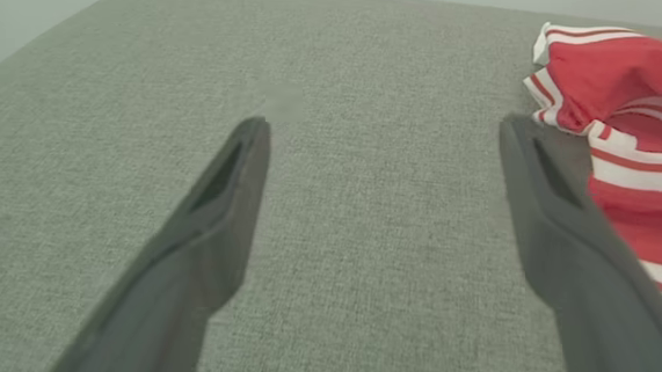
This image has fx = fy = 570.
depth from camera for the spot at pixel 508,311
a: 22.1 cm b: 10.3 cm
a
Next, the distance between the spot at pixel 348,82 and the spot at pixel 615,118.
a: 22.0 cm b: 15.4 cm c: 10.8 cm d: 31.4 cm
b
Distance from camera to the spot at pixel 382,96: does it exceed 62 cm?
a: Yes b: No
b
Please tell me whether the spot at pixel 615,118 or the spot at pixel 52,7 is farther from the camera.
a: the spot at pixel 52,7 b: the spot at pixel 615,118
a
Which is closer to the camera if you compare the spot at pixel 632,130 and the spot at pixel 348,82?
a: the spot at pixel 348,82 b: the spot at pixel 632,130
b
